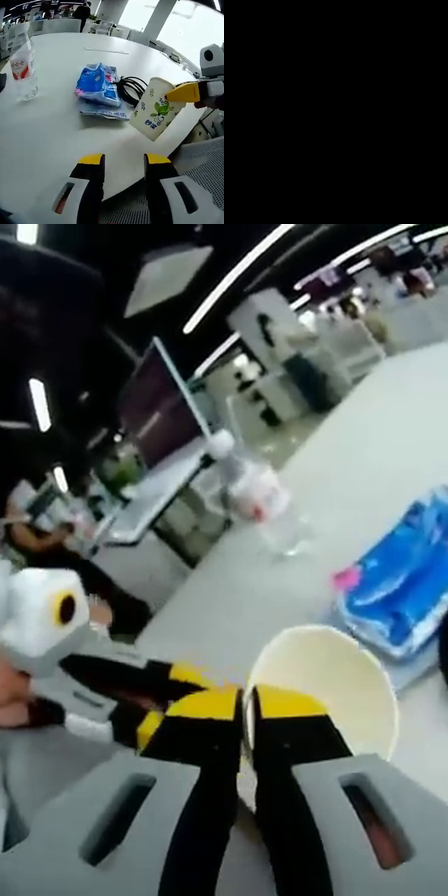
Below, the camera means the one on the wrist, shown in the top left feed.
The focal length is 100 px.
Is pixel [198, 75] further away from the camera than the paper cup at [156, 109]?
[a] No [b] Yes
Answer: b
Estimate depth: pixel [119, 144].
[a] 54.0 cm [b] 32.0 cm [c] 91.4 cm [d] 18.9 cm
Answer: d
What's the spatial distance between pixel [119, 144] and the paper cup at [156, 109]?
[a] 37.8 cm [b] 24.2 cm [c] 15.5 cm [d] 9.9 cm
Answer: d
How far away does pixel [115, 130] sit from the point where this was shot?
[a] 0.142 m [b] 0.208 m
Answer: b
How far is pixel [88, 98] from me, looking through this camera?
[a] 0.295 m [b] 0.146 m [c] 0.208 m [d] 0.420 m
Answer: c
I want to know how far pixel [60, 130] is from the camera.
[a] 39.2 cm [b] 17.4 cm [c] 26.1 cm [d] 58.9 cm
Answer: b
